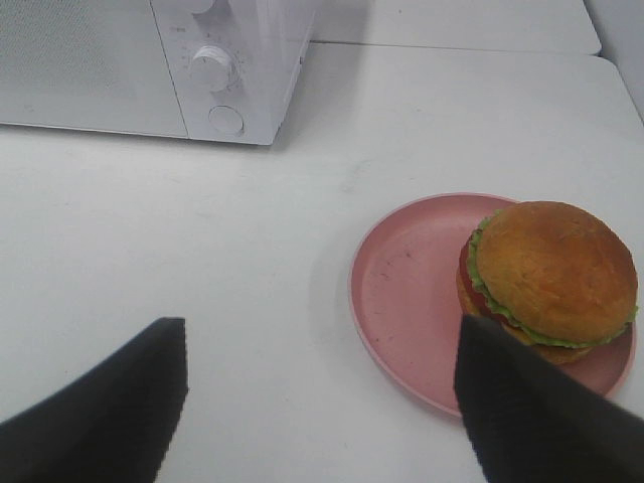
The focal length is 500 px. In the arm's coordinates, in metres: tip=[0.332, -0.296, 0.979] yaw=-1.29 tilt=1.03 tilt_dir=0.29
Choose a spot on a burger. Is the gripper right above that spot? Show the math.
Burger: pixel (552, 277)
Spot straight below the gripper: below the picture
Gap right in the picture: about 0.146 m
Gap up in the picture: about 0.117 m
Picture right, in the arm's axes = (cos(yaw), sin(yaw)) = (cos(-1.29), sin(-1.29)) = (0.277, -0.961)
Picture up, in the arm's axes = (-sin(yaw), cos(yaw)) = (0.961, 0.277)
Move = gap right * picture right + gap up * picture up = 0.146 * (0.277, -0.961) + 0.117 * (0.961, 0.277) = (0.153, -0.108) m
Target = tip + move = (0.332, -0.296) + (0.153, -0.108) = (0.485, -0.404) m
Distance to move = sqrt(0.153^2 + (-0.108)^2) = 0.187 m
Lined up (within 0.02 m)? 0.187 >= 0.02, so no
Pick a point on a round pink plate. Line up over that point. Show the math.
Round pink plate: pixel (403, 303)
Spot straight below the gripper: below the picture
Gap right in the picture: about 0.067 m
Gap up in the picture: about 0.150 m
Picture right, in the arm's axes = (cos(yaw), sin(yaw)) = (cos(-1.29), sin(-1.29)) = (0.277, -0.961)
Picture up, in the arm's axes = (-sin(yaw), cos(yaw)) = (0.961, 0.277)
Move = gap right * picture right + gap up * picture up = 0.067 * (0.277, -0.961) + 0.150 * (0.961, 0.277) = (0.163, -0.023) m
Target = tip + move = (0.332, -0.296) + (0.163, -0.023) = (0.495, -0.319) m
Distance to move = sqrt(0.163^2 + (-0.023)^2) = 0.165 m
Lined up already (within 0.02 m)? 0.165 >= 0.02, so no
